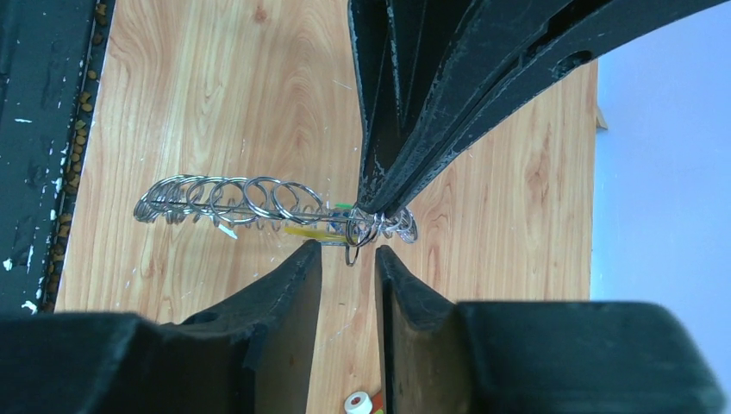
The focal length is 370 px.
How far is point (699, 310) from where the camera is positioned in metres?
0.51

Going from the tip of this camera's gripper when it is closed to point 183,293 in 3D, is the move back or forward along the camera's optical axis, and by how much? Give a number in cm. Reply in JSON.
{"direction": "forward", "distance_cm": 16.7}

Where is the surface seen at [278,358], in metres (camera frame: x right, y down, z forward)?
(-0.018, 0.033, 0.078)

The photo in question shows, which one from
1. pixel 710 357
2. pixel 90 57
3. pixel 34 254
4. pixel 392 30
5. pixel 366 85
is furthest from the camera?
pixel 710 357

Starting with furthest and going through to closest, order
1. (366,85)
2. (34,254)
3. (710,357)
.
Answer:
(710,357)
(34,254)
(366,85)

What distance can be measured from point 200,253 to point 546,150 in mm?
515

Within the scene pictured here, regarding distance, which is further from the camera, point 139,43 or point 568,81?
point 568,81

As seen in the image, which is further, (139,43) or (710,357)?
(710,357)

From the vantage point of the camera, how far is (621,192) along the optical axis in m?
0.61

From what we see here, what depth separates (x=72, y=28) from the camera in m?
0.29

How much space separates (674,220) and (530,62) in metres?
0.63

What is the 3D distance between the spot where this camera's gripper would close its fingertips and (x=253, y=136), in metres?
0.24

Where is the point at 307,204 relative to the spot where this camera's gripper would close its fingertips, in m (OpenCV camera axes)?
(-0.049, -0.018, 0.222)

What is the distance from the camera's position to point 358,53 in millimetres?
128

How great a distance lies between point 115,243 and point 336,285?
203 millimetres

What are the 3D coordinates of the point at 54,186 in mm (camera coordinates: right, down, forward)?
(-233, -14, 278)

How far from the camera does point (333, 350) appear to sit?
15.07 inches

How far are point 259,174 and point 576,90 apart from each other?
562mm

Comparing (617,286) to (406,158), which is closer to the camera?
(406,158)

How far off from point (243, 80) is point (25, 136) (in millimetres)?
172

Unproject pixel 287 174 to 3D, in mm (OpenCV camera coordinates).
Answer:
(-74, -30, 368)

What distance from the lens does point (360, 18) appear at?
0.411 feet

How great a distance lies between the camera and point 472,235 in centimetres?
48.9

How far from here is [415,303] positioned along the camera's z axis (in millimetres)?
84

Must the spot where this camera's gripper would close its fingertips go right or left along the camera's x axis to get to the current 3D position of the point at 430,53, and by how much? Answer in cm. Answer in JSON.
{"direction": "right", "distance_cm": 2.6}

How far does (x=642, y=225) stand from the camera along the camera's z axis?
1.905 ft

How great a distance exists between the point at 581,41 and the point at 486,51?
0.02 meters
